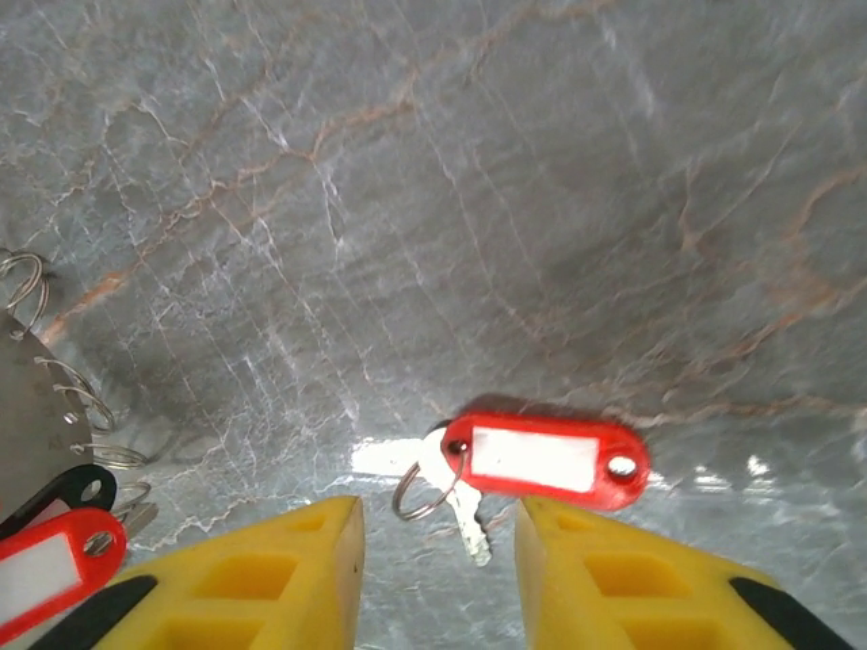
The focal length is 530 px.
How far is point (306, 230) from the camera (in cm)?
14.1
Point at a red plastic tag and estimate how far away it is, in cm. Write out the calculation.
Pixel: (549, 459)
Opposite edges: (441, 449), (649, 470)
Size in pixels = sqrt((649 - 441)^2 + (470 - 449)^2) = 209 px
Real size: about 4.9 cm
Depth = focal length * real size / size in pixels = 530 * 4.9 / 209 = 12.4 cm
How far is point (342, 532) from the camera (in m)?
0.07
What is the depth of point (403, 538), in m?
0.15
